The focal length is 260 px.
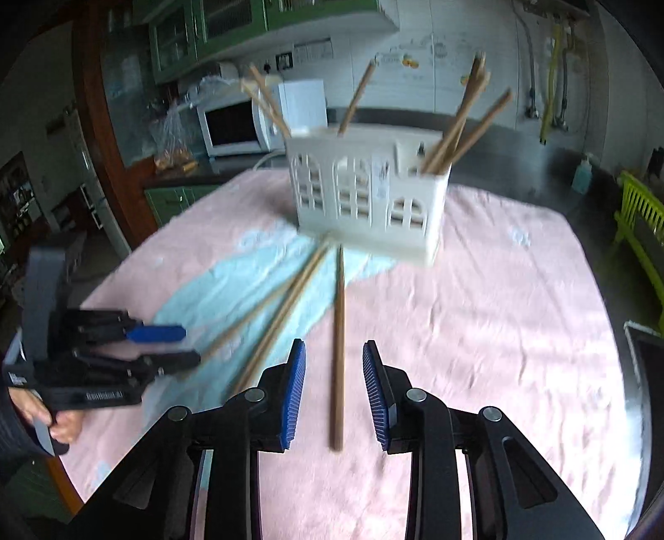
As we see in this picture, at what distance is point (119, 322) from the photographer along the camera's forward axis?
175 millimetres

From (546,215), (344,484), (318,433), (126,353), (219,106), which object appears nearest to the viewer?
(344,484)

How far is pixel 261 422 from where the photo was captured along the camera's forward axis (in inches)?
2.60

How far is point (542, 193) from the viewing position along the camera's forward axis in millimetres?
748

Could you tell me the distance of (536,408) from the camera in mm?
142

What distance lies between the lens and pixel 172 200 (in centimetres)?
93.3

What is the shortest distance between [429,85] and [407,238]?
33.91 inches

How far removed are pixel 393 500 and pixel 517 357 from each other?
16.3cm

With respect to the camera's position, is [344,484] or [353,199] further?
[353,199]

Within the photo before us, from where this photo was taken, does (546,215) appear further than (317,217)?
Yes

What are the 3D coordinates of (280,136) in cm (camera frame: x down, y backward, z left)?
(-44.0, -76.0, 16.9)

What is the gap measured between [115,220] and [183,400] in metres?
1.524

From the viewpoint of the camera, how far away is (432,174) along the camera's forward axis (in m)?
0.227

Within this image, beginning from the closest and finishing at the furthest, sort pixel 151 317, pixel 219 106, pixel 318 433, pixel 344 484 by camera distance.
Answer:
pixel 344 484 < pixel 318 433 < pixel 151 317 < pixel 219 106

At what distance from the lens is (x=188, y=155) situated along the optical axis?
0.987 metres

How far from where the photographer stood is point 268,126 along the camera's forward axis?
74.2cm

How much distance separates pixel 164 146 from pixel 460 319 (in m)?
1.326

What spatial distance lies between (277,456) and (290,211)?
1.188 feet

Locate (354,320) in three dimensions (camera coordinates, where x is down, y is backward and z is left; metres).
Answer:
(0.048, -0.242, -0.021)

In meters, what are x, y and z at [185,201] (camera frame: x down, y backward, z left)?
(-0.282, -0.896, 0.587)

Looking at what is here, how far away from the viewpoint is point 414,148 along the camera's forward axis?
0.266 meters

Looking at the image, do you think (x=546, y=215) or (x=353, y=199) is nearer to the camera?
(x=353, y=199)

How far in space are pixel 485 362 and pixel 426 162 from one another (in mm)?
191
